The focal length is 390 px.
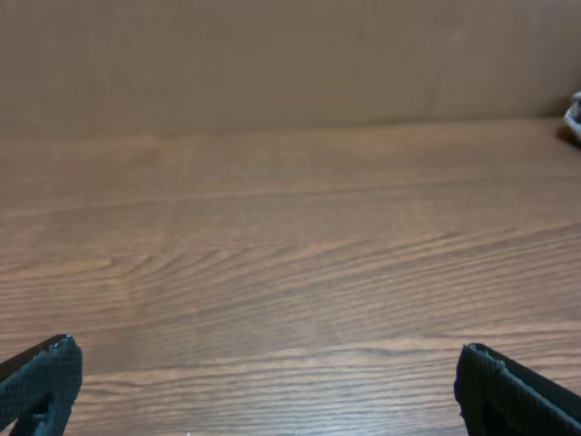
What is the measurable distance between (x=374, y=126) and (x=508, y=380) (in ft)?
1.908

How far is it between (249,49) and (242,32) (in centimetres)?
2.3

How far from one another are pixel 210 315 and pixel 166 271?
0.221 feet

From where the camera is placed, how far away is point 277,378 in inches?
11.71

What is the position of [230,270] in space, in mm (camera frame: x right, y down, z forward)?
(-58, 51, 376)

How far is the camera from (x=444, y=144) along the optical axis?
0.593 metres

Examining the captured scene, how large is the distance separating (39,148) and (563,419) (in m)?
0.610

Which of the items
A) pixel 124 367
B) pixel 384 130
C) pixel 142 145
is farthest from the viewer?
pixel 384 130

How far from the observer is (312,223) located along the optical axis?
438 millimetres

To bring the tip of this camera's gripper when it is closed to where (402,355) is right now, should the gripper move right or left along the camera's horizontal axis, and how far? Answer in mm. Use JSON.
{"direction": "right", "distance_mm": 95}

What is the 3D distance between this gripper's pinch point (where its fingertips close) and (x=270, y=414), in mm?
210

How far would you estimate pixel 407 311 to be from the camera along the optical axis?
35.4 centimetres

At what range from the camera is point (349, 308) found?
1.156ft

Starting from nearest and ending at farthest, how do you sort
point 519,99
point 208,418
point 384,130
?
1. point 208,418
2. point 384,130
3. point 519,99

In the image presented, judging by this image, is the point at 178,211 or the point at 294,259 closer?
the point at 294,259

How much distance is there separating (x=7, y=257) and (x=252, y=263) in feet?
0.783

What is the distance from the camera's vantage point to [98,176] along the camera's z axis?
1.569 ft

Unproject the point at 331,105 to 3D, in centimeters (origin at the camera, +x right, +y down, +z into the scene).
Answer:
(6.0, -16.7, 59.1)

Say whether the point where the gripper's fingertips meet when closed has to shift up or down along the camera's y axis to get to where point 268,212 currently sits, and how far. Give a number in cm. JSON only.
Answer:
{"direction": "up", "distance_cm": 4.0}

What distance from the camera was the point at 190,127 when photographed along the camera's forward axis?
568 millimetres

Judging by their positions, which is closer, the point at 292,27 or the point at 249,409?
the point at 249,409

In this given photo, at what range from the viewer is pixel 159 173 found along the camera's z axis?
1.611 ft

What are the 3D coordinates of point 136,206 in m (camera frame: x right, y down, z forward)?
(-0.176, -0.013, 0.440)

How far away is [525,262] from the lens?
1.356ft

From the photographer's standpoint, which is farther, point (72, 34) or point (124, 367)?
point (72, 34)

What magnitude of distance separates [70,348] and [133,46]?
475 mm

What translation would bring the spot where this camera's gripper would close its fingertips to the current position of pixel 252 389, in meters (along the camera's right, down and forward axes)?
(-0.023, 0.093, 0.194)
